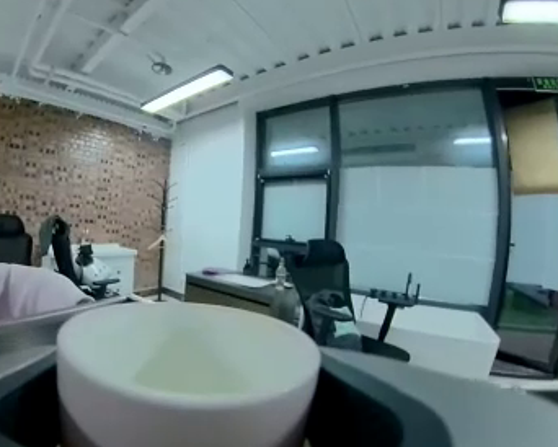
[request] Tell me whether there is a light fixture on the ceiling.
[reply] Yes, there is a bright rectangular light fixture on the ceiling.
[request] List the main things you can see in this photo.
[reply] I can see a white round container up close, black office chairs, a desk, a coat rack, a brick wall, large dark-framed glass panels and ceiling lights.
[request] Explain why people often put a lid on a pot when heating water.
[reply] A lid traps heat and steam, so the water boils faster and uses less energy.
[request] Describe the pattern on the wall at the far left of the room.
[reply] It has a brick pattern in mixed shades of brown and tan.
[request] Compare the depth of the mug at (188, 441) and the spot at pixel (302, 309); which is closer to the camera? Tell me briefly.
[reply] Going with the mug at (188, 441).
